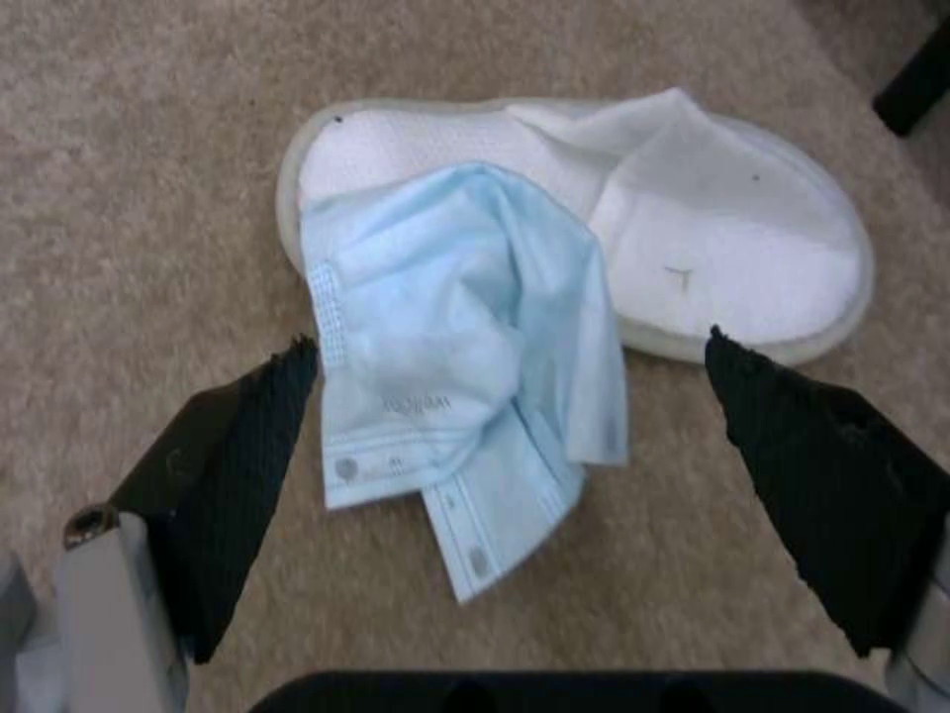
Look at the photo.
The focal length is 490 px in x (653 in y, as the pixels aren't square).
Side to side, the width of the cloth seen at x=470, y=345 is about 4.1in.
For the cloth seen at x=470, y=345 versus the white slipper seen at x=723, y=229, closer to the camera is the cloth.
